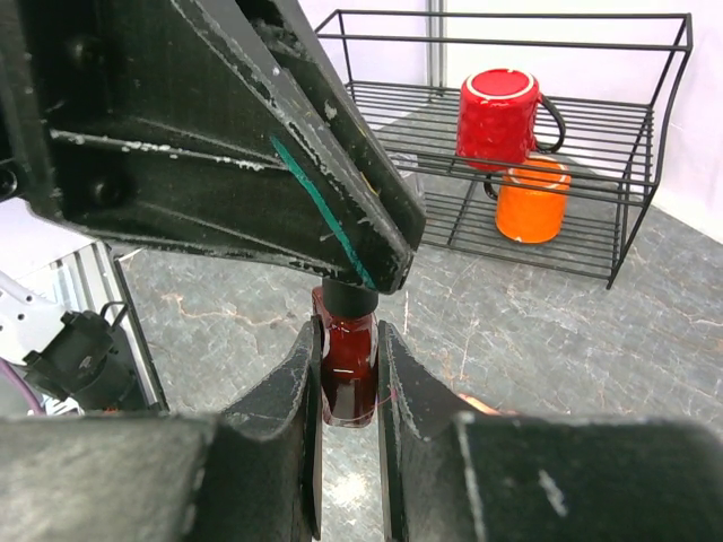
1. What is the distance between the camera and the dark red polish bottle at column 345, row 307, in m? Reply in plain English.
The distance from the camera to the dark red polish bottle at column 345, row 307 comes out to 0.119 meters.
2. Measure the width of the red mug at column 498, row 98 from the image. Measure in m. Reply in plain English.
The real-world width of the red mug at column 498, row 98 is close to 0.112 meters.
3. How far is it from the red mug at column 498, row 98 over to the dark red polish bottle at column 345, row 307, in m? Reply in plain English.
Straight-line distance, the red mug at column 498, row 98 to the dark red polish bottle at column 345, row 307: 0.414 meters.
